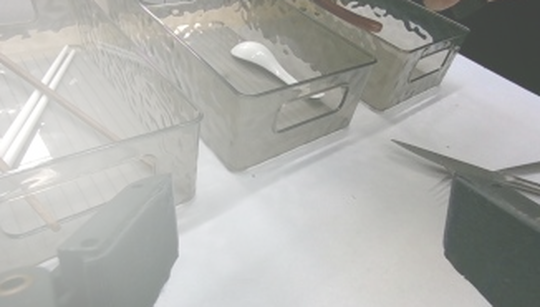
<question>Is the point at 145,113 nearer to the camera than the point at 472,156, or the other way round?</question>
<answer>The point at 145,113</answer>
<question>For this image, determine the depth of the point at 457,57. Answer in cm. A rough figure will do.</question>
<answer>Around 57 cm</answer>
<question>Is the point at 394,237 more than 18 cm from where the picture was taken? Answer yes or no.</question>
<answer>Yes</answer>
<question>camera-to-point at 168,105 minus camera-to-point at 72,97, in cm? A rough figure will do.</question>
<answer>Around -7 cm</answer>
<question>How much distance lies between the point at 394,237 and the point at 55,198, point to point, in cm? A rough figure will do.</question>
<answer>Around 25 cm</answer>
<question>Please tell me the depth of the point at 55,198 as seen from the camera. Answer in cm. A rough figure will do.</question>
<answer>Around 25 cm</answer>
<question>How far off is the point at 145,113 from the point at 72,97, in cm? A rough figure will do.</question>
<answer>Around 8 cm</answer>
